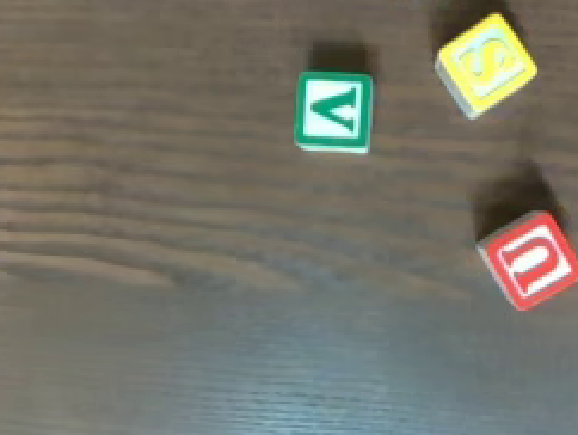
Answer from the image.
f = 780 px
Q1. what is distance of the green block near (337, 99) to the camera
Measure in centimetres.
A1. 31.7

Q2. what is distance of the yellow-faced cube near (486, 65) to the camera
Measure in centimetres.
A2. 31.2

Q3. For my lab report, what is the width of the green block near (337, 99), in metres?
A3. 0.030

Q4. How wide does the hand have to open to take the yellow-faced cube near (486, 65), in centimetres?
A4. 3.3

